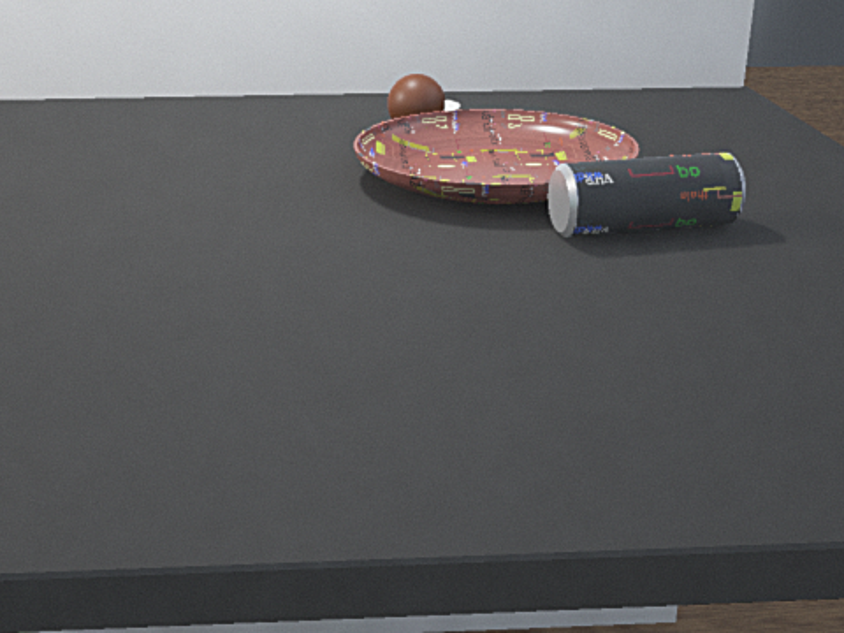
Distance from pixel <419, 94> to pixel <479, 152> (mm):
89
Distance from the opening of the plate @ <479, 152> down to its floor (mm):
27
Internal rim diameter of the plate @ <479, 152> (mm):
232
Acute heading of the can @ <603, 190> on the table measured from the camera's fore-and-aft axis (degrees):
77
